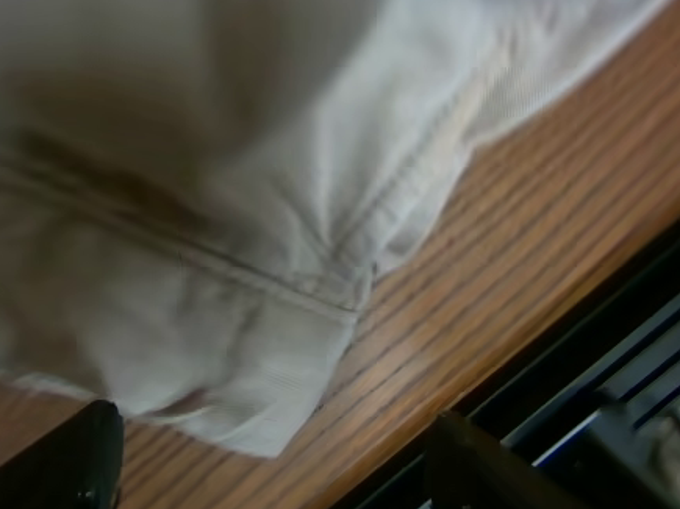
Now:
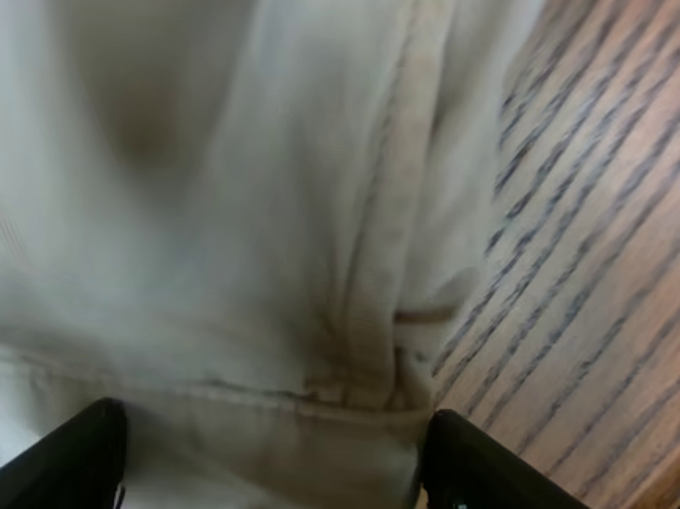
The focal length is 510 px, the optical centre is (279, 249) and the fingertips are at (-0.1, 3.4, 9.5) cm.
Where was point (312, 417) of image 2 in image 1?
[287, 301]
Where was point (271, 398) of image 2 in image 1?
[263, 279]
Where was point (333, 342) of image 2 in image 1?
[329, 248]
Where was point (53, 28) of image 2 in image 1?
out of view
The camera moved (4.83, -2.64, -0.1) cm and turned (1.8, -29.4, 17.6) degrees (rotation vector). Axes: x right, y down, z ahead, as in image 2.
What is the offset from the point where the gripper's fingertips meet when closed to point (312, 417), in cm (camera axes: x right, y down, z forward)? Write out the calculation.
In image 1: (287, 301)
Lens distortion: small
Without the rotation = (287, 301) rotated by (-1.8, 29.4, -17.6) degrees = (595, 276)
Shift in x = 595 - 312 = 283 px
Pixels from centre = 595 - 279 = 316 px
Depth = (focal length * move right - pixels from centre * move ahead) / shift = (510 * 4.83 - 316 * (-0.1)) / 283 = (2463.3 - (-31.6)) / 283 = 2494.9 / 283 = 8.8 cm
Right of the camera = (x - centre x) * depth / focal length = (312 - 279) * 8.8 / 510 = 0.6 cm
Down from the camera = (y - centre y) * depth / focal length = (417 - 249) * 8.8 / 510 = 2.9 cm
Offset = (right, down, depth) - fingertips = (0.6, 2.9, 8.8) - (-0.1, 3.4, 9.5) = (0.7, -0.5, -0.7) cm
Between the fingers? yes
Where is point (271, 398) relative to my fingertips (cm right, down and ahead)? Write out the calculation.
In image 1: (263, 279)
Lens distortion: small
Without the rotation = (263, 279) rotated by (-1.8, 29.4, -17.6) degrees = (556, 260)
Shift in x = 556 - 271 = 285 px
Pixels from centre = 556 - 279 = 277 px
Depth = (focal length * move right - pixels from centre * move ahead) / shift = (510 * 4.83 - 277 * (-0.1)) / 285 = (2463.3 - (-27.7)) / 285 = 2491 / 285 = 8.7 cm
Right of the camera = (x - centre x) * depth / focal length = (271 - 279) * 8.7 / 510 = -0.1 cm
Down from the camera = (y - centre y) * depth / focal length = (398 - 249) * 8.7 / 510 = 2.5 cm
Offset = (right, down, depth) - fingertips = (-0.1, 2.5, 8.7) - (-0.1, 3.4, 9.5) = (0.0, -0.9, -0.8) cm
Between the fingers? maybe
